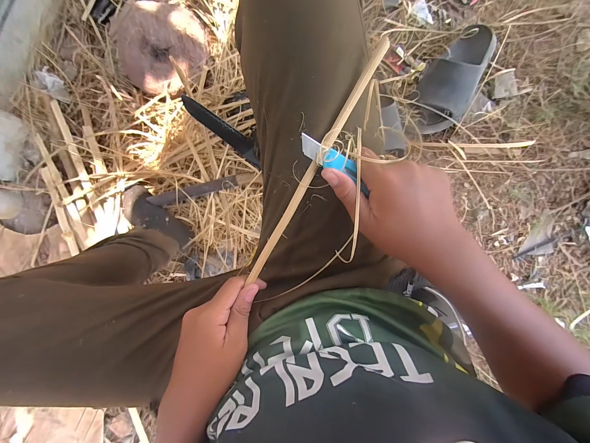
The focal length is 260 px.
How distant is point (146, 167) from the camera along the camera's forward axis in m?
0.686

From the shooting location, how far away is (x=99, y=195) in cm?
71.3

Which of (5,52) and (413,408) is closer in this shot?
(413,408)

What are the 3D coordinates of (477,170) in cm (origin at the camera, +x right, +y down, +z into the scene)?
(43.4, -12.2, 61.9)

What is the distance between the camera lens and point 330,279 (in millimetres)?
305

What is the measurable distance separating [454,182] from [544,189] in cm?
18.9

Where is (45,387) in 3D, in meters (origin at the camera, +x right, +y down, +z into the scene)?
(-0.279, 0.185, 0.291)

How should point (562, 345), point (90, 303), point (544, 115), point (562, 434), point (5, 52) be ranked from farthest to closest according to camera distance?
point (5, 52)
point (544, 115)
point (90, 303)
point (562, 345)
point (562, 434)

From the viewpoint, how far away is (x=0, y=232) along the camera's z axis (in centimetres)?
75.0

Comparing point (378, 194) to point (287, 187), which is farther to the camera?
point (287, 187)

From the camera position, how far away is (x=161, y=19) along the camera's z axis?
0.598 metres

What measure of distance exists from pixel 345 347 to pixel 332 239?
111 mm

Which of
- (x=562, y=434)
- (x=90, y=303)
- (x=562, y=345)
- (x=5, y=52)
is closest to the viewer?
(x=562, y=434)

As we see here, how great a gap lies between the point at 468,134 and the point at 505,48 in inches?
8.36

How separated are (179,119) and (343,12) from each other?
57.2 centimetres

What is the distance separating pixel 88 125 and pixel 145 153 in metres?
0.192

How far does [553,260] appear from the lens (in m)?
0.594

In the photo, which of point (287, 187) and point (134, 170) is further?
point (134, 170)

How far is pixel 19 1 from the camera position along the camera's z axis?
0.616 meters

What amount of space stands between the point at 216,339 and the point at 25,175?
0.869 m

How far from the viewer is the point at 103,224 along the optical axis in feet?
2.369

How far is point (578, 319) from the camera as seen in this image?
1.859 ft

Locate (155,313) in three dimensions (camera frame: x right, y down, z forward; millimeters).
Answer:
(-187, 123, 349)
